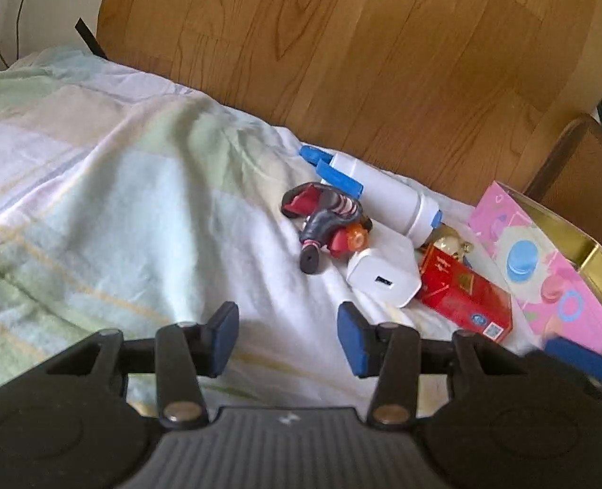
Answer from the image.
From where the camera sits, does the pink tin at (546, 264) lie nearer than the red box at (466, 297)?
Nope
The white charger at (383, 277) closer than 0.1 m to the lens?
Nope
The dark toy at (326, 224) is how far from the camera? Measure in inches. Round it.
Roughly 9 in
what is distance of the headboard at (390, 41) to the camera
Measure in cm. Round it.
Roughly 38 cm
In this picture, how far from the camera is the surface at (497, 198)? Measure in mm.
Roughly 401 mm
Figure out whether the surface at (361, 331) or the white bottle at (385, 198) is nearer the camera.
The surface at (361, 331)
